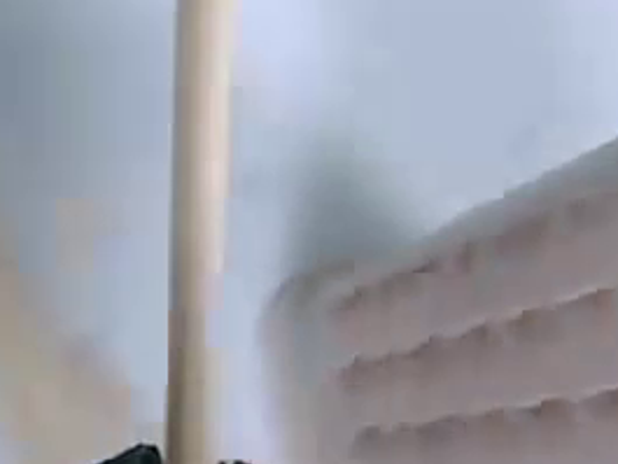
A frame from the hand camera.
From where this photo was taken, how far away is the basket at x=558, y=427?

182 millimetres.

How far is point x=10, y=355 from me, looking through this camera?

242 millimetres.

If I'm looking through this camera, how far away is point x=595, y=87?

347 millimetres.

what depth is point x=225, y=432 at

262 millimetres.

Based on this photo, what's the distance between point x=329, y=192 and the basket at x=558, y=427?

126 millimetres.

